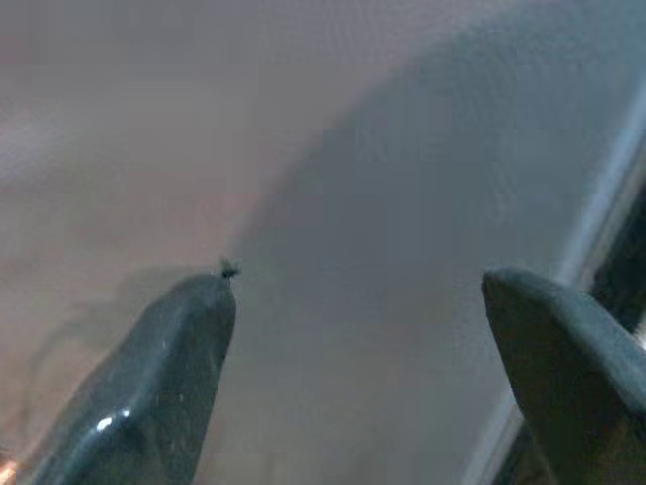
1. Quick sanity check: the spot at pixel x=518, y=153 more than 6.7 inches out from the camera?
Nope.
2. Quick sanity check: the spot at pixel x=546, y=428 more than 2 inches out from the camera?
Yep.
3. Quick sanity check: the spot at pixel x=580, y=205 more than 3.2 inches out from the camera?
Yep.
4. Quick sanity check: the spot at pixel x=492, y=104 more than 3 inches out from the camera?
Yep.
5. Quick sanity check: the spot at pixel x=180, y=360 more than 5 inches out from the camera?
Nope.
6. Quick sanity check: the spot at pixel x=552, y=103 more than 8 inches out from the camera?
Nope.
7. What's the 3D distance the spot at pixel x=546, y=428 to the spot at pixel x=552, y=103? (in inches)
Around 3.3 inches.
8. Checking: how far is the spot at pixel x=429, y=68 from my camera right now? (in inches)
About 4.6 inches from the camera.
